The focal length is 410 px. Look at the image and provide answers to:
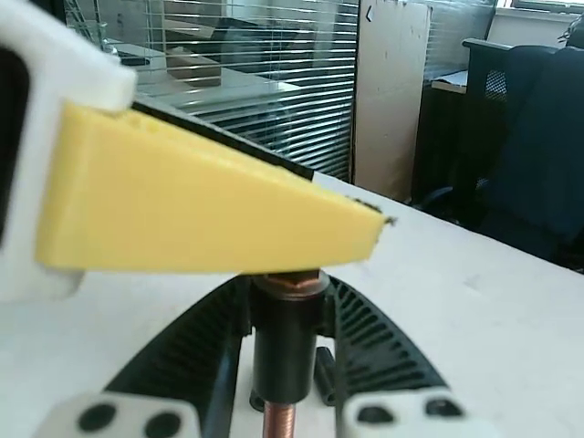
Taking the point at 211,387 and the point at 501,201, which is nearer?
the point at 211,387

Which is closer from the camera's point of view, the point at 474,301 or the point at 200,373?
the point at 200,373

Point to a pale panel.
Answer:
[392, 91]

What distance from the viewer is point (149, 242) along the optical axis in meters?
0.071

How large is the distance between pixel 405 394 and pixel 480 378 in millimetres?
237

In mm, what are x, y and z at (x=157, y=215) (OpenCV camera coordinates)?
(-25, -1, 71)

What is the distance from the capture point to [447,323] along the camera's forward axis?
325 millimetres

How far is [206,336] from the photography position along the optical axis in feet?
0.329

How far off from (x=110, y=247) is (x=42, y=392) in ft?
0.760

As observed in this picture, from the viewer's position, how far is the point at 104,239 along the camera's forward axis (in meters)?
0.067

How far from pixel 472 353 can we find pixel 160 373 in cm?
27.1

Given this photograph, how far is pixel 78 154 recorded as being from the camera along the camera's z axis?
62 millimetres

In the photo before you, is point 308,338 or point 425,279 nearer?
point 308,338

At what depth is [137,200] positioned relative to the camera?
0.069 m

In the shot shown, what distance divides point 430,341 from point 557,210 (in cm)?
42.0

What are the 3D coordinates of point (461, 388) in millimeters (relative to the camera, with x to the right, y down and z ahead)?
(106, 111, 272)

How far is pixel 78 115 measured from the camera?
61mm

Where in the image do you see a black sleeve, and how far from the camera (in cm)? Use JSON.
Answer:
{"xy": [284, 342], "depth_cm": 12.2}

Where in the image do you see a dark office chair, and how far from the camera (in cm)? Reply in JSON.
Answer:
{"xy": [538, 137], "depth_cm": 58.2}

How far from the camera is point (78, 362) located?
0.262m
